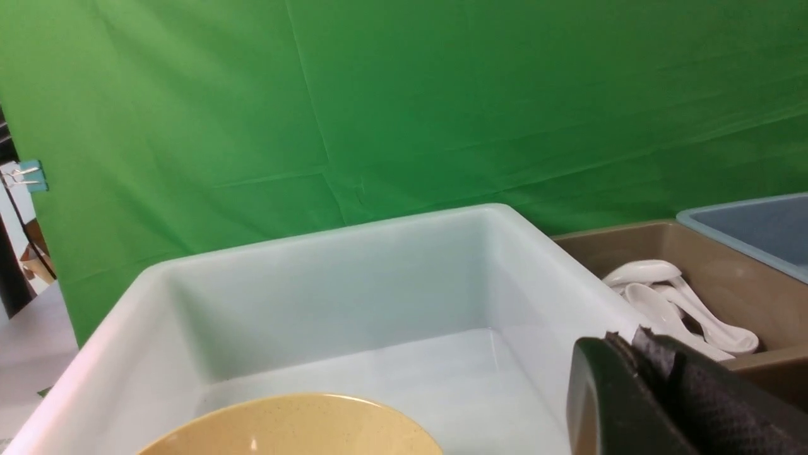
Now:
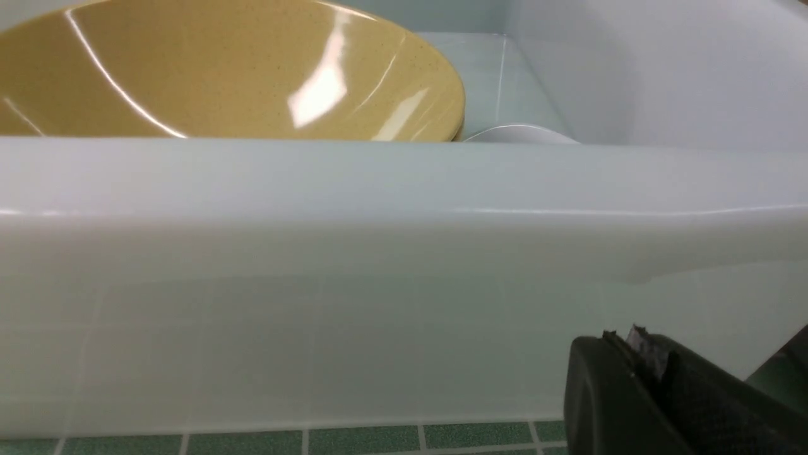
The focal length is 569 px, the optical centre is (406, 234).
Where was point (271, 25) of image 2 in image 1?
[289, 423]
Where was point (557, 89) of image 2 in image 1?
[546, 390]
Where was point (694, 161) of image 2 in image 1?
out of view
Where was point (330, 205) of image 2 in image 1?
out of view
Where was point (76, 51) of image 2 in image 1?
out of view
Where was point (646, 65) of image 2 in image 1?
hidden
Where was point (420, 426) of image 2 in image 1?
out of view
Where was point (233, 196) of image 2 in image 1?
out of view
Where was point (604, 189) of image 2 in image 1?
out of view
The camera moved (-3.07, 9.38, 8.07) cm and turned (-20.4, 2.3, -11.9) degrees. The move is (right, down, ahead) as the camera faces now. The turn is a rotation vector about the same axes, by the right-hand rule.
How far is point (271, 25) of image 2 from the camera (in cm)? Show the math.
In image 1: (289, 423)
Lens distortion: small
With the camera's turn undone = (289, 423) rotated by (20.4, -2.3, 11.9) degrees = (256, 187)
Disparity in y = 187 - 25 = 162 px
Pixels from centre = 187 - 234 = -47 px
Depth = (focal length × move down - pixels from centre × move ahead) / disparity = (569 × 9.38 - (-47) × 8.07) / 162 = (5337.22 - (-379.29)) / 162 = 5716.51 / 162 = 35.3 cm
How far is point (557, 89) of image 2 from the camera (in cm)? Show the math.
In image 1: (546, 390)
Lens distortion: small
With the camera's turn undone = (546, 390) rotated by (20.4, -2.3, 11.9) degrees = (504, 206)
Disparity in y = 206 - 89 = 117 px
Pixels from centre = 206 - 234 = -28 px
Depth = (focal length × move down - pixels from centre × move ahead) / disparity = (569 × 9.38 - (-28) × 8.07) / 117 = (5337.22 - (-225.96)) / 117 = 5563.18 / 117 = 47.5 cm
